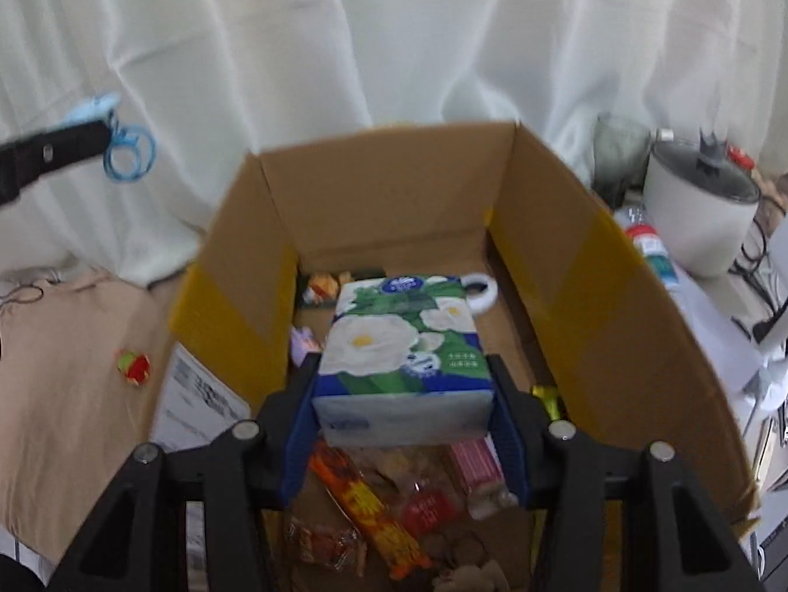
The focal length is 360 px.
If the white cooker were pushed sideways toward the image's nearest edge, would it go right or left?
Right

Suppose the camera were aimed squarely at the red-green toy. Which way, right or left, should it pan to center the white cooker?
Right

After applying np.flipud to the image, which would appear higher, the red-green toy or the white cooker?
The red-green toy

